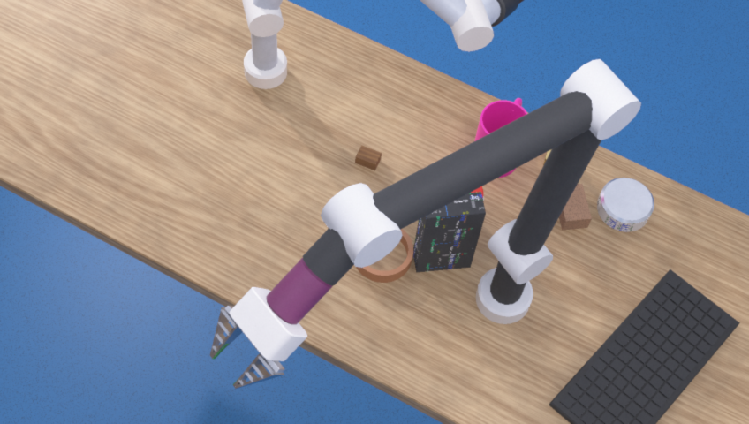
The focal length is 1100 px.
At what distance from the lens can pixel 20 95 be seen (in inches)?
71.33

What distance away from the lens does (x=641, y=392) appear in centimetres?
159.7

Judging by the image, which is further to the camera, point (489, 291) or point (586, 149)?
point (489, 291)

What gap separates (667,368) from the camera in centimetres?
161.8

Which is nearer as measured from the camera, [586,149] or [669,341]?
[586,149]

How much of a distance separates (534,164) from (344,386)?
990mm

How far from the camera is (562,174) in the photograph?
4.428ft

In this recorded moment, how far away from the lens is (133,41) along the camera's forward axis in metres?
1.879

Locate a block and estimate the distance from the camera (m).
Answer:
(368, 157), 1.765 m

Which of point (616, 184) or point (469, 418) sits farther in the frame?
point (616, 184)

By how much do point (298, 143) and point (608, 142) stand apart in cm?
140.8

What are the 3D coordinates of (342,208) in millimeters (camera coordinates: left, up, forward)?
(35, 4, 1188)

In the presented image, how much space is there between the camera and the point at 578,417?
1.572m

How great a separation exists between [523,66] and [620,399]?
1.654m

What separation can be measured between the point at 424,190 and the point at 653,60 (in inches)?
82.92

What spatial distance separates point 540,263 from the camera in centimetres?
151.6

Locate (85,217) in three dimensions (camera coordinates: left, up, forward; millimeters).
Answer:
(448, -9, 1706)

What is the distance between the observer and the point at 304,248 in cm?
169.9
